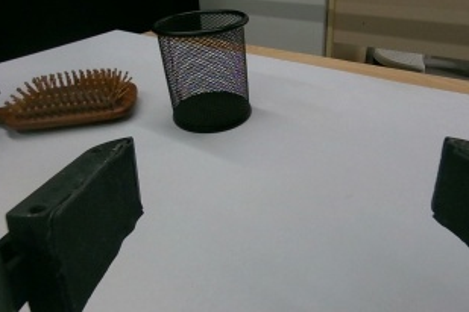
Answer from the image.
**Question:** If the arm adds an item to the left end of the row formed by the pen cup @ [201, 37] and the brush @ [78, 97], which one does it go next to, the pen cup @ [201, 37] or the brush @ [78, 97]?
**Answer:** The brush

**Question:** For someone standing opposite the camera and facing it, is the pen cup @ [201, 37] to their left or right of the brush @ [78, 97]?
**Answer:** Left

**Question:** In pixel coordinates where y counts downward from the top row, which of the pen cup @ [201, 37] or the brush @ [78, 97] has the smaller y value?
**Answer:** The pen cup

**Question:** If you rotated this photo by 180 degrees, would the brush @ [78, 97] be the lower of the two, compared with the pen cup @ [201, 37]?
**Answer:** No

